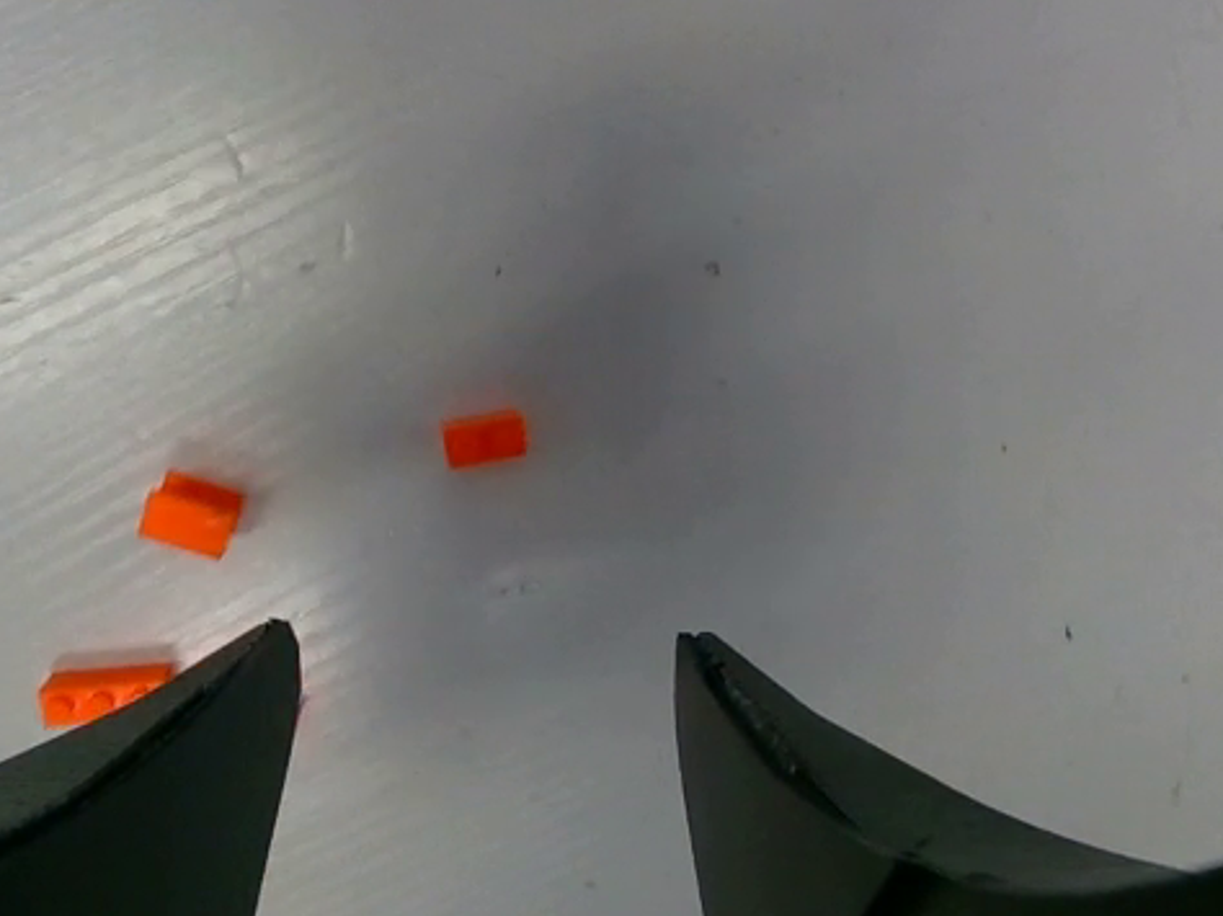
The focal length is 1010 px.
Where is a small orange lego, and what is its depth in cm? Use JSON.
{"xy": [192, 512], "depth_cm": 18.7}
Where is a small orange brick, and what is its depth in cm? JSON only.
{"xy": [76, 697], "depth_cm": 20.2}
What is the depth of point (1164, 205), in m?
0.205
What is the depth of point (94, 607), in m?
0.205
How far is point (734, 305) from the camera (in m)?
0.202
